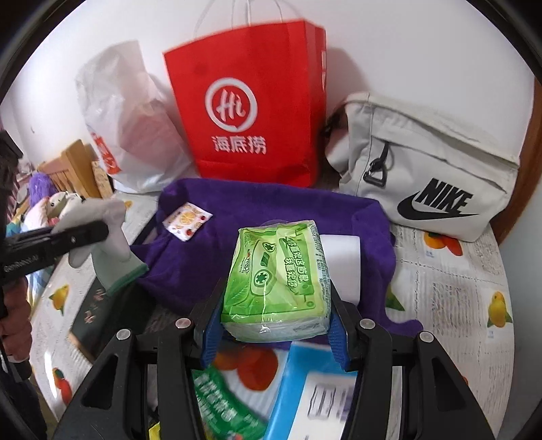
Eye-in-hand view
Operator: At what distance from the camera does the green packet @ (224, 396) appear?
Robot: 15.6cm.
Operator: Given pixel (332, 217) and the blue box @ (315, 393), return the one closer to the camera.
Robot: The blue box @ (315, 393).
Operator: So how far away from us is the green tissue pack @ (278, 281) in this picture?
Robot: 10.3cm.
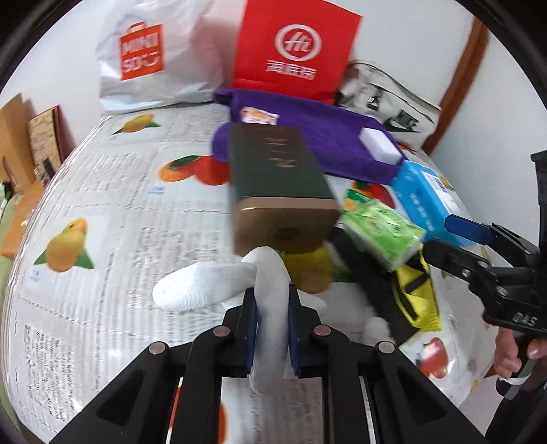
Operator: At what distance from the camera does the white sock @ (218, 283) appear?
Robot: 9.9cm.
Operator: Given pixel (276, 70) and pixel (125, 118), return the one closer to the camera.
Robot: Pixel (125, 118).
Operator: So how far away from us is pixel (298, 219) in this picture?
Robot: 14.8cm.
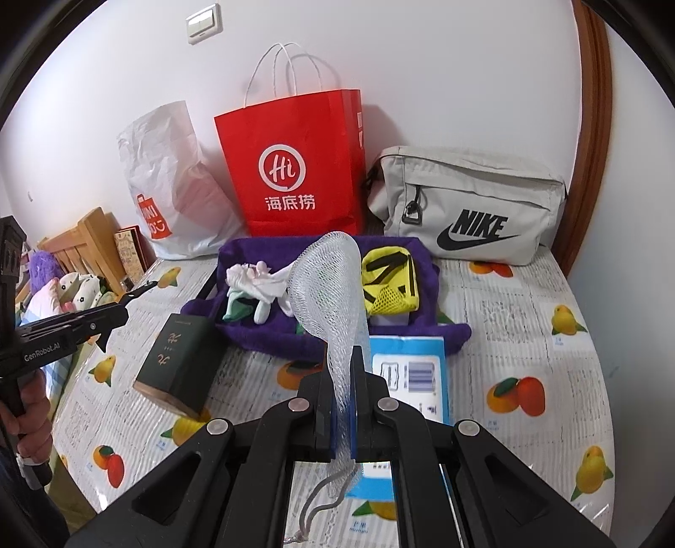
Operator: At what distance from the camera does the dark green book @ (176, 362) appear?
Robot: 24.0cm.
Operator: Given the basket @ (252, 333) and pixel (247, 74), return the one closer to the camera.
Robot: The basket @ (252, 333).
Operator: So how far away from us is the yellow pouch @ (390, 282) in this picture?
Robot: 29.6cm.
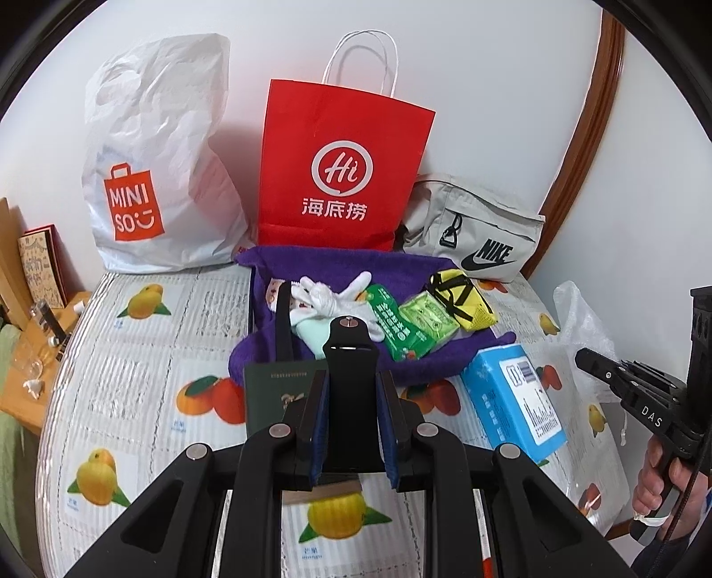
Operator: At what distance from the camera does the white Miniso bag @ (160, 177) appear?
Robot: 21.8cm.
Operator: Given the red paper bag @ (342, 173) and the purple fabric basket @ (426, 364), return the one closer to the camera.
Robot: The purple fabric basket.
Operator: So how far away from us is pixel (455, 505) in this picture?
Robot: 4.8cm.
